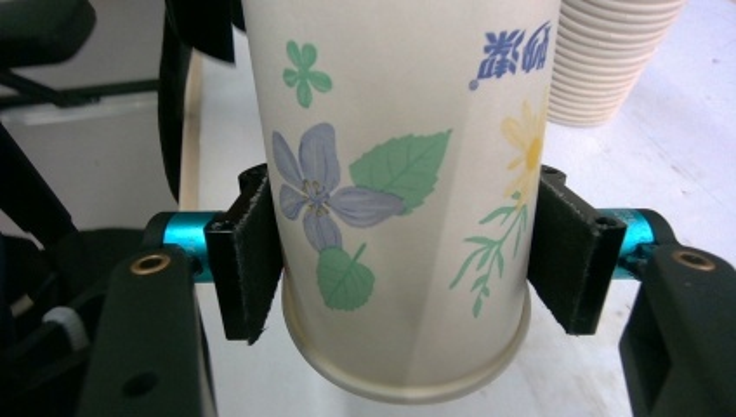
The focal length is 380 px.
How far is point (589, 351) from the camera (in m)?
0.17
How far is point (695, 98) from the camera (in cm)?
28.0
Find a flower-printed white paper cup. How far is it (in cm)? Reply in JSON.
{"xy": [401, 84], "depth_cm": 6.0}
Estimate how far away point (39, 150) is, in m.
1.19
